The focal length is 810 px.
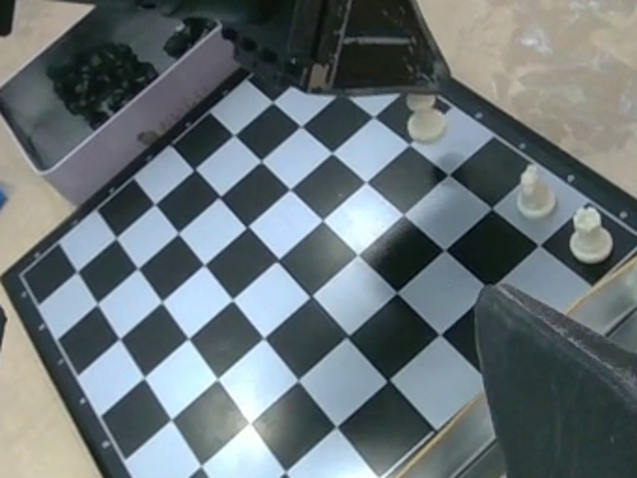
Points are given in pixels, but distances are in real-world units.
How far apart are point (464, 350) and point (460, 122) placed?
13.1 centimetres

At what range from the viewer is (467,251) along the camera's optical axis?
403 mm

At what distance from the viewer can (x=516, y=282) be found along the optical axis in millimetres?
386

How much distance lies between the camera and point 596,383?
10.2 cm

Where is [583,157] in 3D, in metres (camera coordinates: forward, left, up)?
(0.426, -0.134, 0.042)

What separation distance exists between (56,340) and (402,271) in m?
0.207

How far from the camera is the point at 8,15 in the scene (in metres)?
0.285

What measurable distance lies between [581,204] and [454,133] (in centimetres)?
8.0

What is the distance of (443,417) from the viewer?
367 millimetres

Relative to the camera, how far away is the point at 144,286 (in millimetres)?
462

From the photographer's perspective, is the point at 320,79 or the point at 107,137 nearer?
the point at 320,79

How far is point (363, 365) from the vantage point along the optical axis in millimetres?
392

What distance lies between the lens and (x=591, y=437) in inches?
4.11

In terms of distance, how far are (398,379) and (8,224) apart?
0.317 m

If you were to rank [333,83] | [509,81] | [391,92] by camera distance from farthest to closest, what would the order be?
[509,81]
[391,92]
[333,83]

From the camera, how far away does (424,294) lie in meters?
0.400

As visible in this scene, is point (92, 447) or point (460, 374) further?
point (92, 447)

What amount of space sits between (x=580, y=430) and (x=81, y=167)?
440 millimetres

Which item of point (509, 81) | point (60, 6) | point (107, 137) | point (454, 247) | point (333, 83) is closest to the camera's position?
point (333, 83)

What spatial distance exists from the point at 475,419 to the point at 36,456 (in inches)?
9.98

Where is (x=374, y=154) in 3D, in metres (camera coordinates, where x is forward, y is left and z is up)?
(0.453, -0.030, 0.047)

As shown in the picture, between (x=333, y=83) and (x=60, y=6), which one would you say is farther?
(x=60, y=6)

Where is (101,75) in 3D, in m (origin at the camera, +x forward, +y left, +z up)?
(0.585, 0.161, 0.121)
